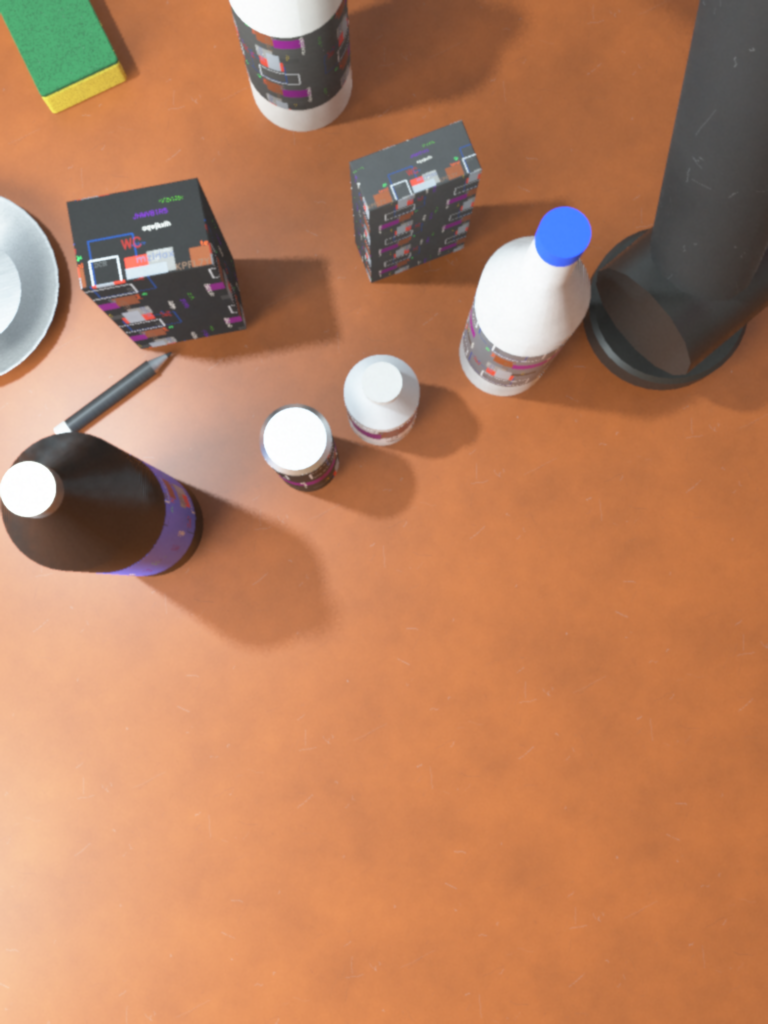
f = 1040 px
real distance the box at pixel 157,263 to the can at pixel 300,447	162 millimetres.
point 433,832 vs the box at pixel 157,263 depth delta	147 millimetres.
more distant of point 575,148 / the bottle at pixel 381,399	Point 575,148.
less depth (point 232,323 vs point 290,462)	Point 290,462.
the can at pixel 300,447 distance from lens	754 millimetres.
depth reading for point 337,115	909 millimetres.
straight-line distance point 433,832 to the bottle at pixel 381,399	366 millimetres.
